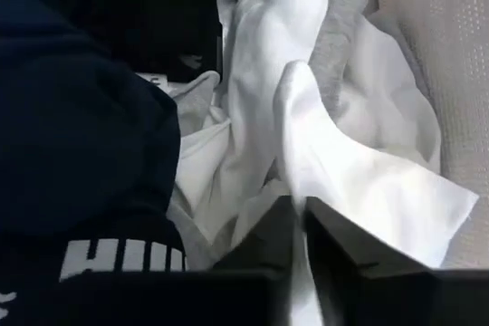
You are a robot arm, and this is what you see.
Moving the black garment near (158, 34) toward the white garment near (402, 203): is that a move to the left or to the right in this view?
a: right
b: left
=> a: right
Looking at the frame, which way is the black garment near (158, 34) from the white garment near (402, 203), up or down?
a: up
b: down
=> a: up
Is it true that advancing the gripper 20 cm would make its fingertips overshoot the black garment near (158, 34)?
a: Yes
b: No
=> a: Yes
